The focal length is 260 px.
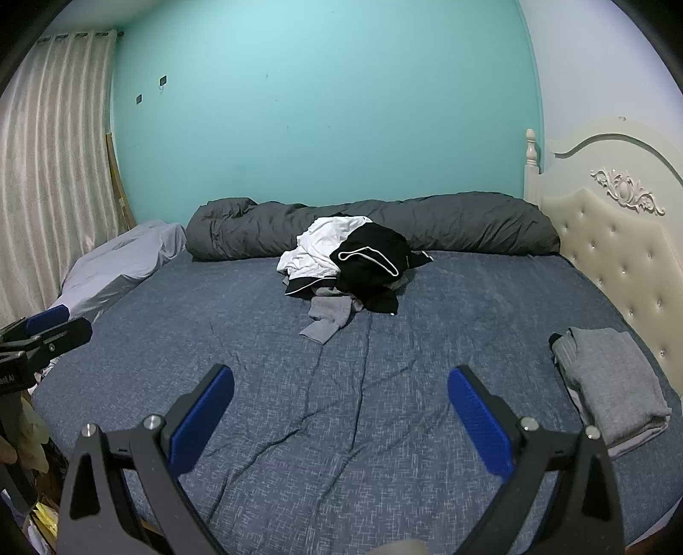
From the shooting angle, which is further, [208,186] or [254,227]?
[208,186]

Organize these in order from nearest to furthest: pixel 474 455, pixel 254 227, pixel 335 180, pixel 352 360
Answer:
1. pixel 474 455
2. pixel 352 360
3. pixel 254 227
4. pixel 335 180

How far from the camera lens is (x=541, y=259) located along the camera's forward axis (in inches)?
33.41

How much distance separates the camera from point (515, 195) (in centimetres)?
115.1

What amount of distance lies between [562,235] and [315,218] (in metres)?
1.12

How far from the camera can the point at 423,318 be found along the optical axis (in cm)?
69.6

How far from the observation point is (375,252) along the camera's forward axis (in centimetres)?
75.0

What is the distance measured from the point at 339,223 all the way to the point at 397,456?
0.77 m

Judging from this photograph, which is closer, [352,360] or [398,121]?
[352,360]

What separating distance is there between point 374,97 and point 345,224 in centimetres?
75.7

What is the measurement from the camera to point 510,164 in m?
1.07

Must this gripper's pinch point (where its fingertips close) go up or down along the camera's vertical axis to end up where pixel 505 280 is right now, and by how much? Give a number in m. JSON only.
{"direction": "up", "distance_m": 0.087}

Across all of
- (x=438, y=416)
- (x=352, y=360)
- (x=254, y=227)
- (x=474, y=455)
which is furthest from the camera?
(x=254, y=227)

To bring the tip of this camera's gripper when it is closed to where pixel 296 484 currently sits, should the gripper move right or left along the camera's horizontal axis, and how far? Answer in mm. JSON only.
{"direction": "left", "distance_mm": 76}

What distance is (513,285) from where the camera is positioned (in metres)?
0.76

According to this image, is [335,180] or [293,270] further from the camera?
[335,180]

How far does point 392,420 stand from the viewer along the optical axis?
451mm

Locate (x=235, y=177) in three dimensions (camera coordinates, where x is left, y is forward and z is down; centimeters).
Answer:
(62.5, 135.9, -69.1)

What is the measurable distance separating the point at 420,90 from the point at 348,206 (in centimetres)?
74.0

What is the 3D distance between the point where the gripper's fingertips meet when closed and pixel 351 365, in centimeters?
47.0

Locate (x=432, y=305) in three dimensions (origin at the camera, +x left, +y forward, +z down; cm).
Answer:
(-26.7, 74.2, 3.2)

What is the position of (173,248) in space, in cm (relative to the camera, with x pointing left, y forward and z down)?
(98.9, 130.5, -27.3)

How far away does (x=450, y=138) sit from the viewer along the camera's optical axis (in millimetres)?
1087

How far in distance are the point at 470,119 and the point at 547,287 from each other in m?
0.92

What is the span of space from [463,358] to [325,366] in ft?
1.05

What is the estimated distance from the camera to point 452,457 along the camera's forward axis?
35.5cm

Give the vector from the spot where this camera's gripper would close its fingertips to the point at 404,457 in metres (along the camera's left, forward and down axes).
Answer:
(-0.107, 0.248, 0.242)
